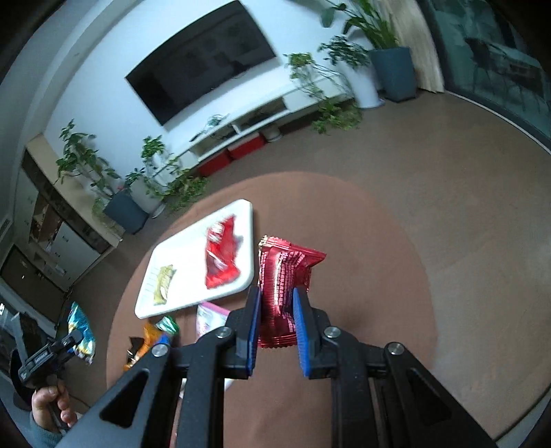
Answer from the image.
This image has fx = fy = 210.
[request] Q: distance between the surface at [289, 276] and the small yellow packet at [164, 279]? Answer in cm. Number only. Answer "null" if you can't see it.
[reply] 38.5
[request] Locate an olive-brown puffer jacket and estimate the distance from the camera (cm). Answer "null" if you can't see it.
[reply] null
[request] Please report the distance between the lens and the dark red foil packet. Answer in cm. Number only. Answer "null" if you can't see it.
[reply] 11.8
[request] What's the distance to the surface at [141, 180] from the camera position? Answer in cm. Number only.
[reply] 205.5
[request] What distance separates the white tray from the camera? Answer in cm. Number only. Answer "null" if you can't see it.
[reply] 44.8
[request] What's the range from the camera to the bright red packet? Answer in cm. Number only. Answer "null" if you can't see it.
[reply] 33.4
